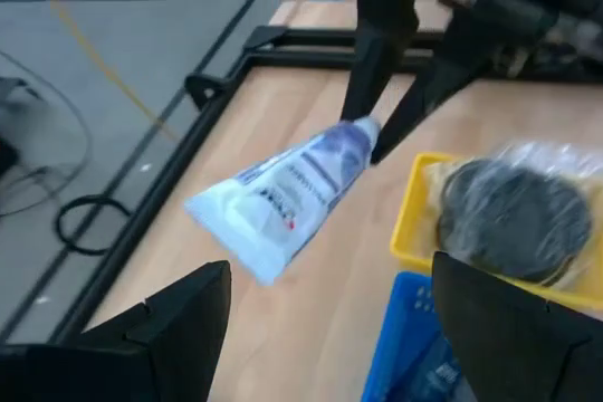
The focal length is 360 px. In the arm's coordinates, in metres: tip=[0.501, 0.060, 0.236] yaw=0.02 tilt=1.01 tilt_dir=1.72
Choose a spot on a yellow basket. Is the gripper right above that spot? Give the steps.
Yellow basket: pixel (590, 294)
Where the gripper would land: (362, 384)
Offset right in the image: about 0.169 m
Offset up in the image: about 0.053 m
Image right, in the arm's axes = (cos(yaw), sin(yaw)) = (cos(0.02), sin(0.02)) = (1.000, 0.020)
Image up, in the arm's axes = (-sin(yaw), cos(yaw)) = (-0.020, 1.000)
Move = offset right * image right + offset up * image up = 0.169 * (1.000, 0.020) + 0.053 * (-0.020, 1.000) = (0.168, 0.056) m
New position = tip + move = (0.501, 0.060) + (0.168, 0.056) = (0.669, 0.116) m
Distance to move = sqrt(0.168^2 + 0.056^2) = 0.177 m
Lined up (within 0.02 m)? 0.177 >= 0.02, so no
